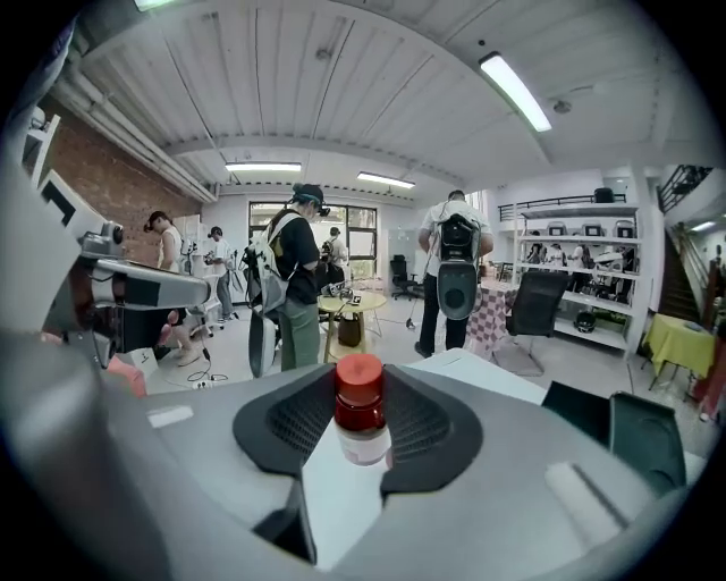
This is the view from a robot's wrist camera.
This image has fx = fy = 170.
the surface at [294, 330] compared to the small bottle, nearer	The small bottle
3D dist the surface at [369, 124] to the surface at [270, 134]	4.8 ft
